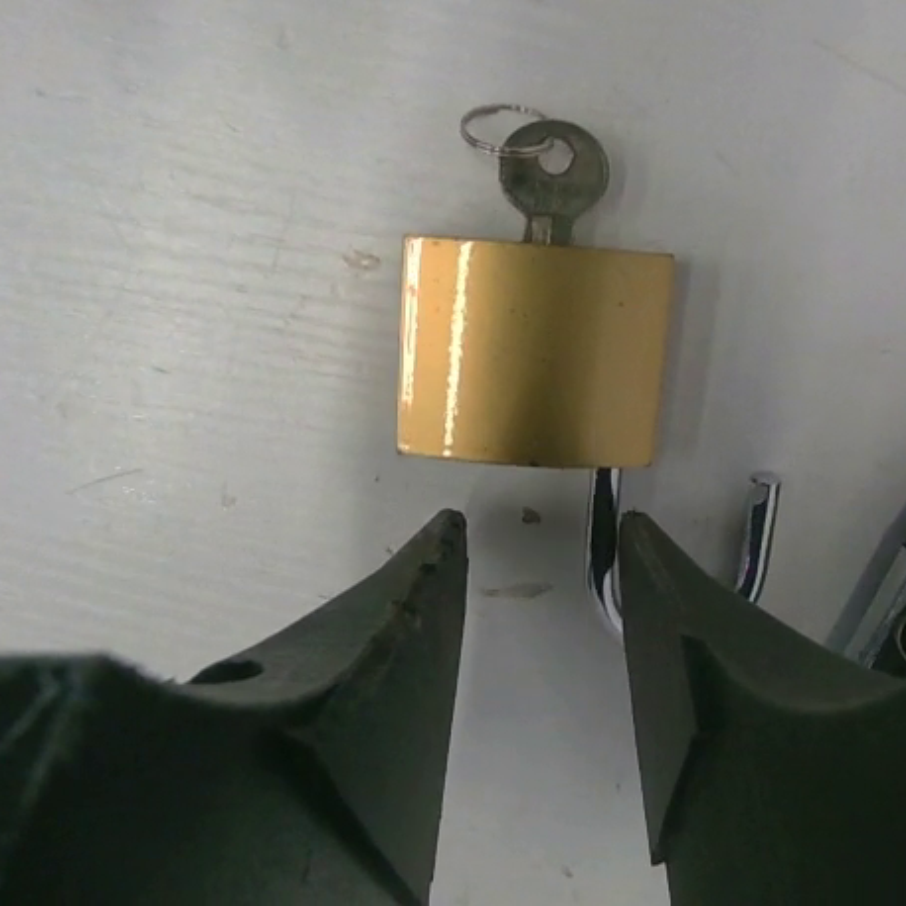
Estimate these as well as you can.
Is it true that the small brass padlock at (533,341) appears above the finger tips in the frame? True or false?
true
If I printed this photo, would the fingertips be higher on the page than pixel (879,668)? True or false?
true
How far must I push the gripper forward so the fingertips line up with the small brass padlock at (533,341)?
1.7 centimetres
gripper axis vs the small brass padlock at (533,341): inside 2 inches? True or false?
true
